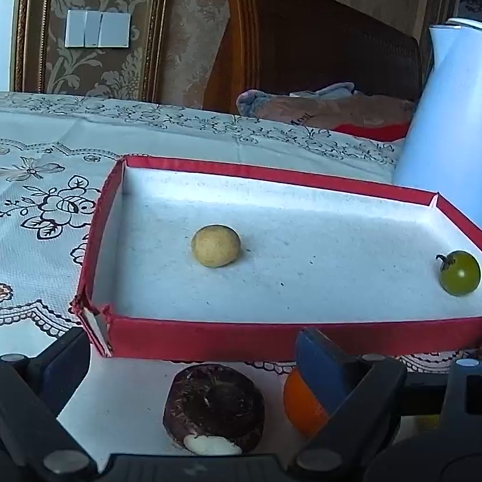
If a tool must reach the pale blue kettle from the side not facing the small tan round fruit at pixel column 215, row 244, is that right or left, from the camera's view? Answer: Right
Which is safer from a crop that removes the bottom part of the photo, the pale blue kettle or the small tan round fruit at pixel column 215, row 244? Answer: The pale blue kettle
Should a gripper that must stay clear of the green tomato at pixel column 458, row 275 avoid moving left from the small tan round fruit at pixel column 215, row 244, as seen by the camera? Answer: No
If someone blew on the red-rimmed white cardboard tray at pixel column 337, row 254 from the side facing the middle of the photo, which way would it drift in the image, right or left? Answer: Right
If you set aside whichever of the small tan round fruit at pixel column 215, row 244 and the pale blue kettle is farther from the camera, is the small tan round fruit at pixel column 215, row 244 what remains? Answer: Yes
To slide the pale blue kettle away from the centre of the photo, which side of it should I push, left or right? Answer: Left
